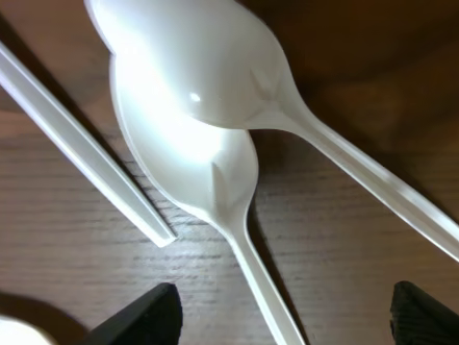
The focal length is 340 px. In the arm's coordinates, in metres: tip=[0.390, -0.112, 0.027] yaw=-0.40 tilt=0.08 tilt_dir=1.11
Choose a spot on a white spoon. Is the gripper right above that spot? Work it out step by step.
White spoon: at (205, 51)
Going straight down, the gripper lands at: (279, 243)
Offset right in the picture ≈ -0.020 m
Offset up in the picture ≈ 0.069 m
Picture right, in the arm's axes = (cos(yaw), sin(yaw)) = (cos(-0.40), sin(-0.40)) = (0.921, -0.389)
Picture up, in the arm's axes = (-sin(yaw), cos(yaw)) = (0.389, 0.921)
Move = offset right · picture right + offset up · picture up = -0.020 · (0.921, -0.389) + 0.069 · (0.389, 0.921) = (0.008, 0.071) m
Goal = tip + move = (0.390, -0.112) + (0.008, 0.071) = (0.398, -0.041) m
Distance to move = √(0.008² + 0.071²) = 0.071 m
Lined up (within 0.02 m)? 0.071 ≥ 0.02, so no
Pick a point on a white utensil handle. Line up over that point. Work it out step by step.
White utensil handle: at (36, 100)
Going straight down, the gripper lands at: (279, 243)
Offset right in the picture ≈ -0.080 m
Offset up in the picture ≈ 0.054 m
Picture right, in the arm's axes = (cos(yaw), sin(yaw)) = (cos(-0.40), sin(-0.40)) = (0.921, -0.389)
Picture up, in the arm's axes = (-sin(yaw), cos(yaw)) = (0.389, 0.921)
Move = offset right · picture right + offset up · picture up = -0.080 · (0.921, -0.389) + 0.054 · (0.389, 0.921) = (-0.053, 0.081) m
Goal = tip + move = (0.390, -0.112) + (-0.053, 0.081) = (0.337, -0.031) m
Distance to move = √((-0.053)² + 0.081²) = 0.097 m
Lined up already (within 0.02 m)? 0.097 ≥ 0.02, so no
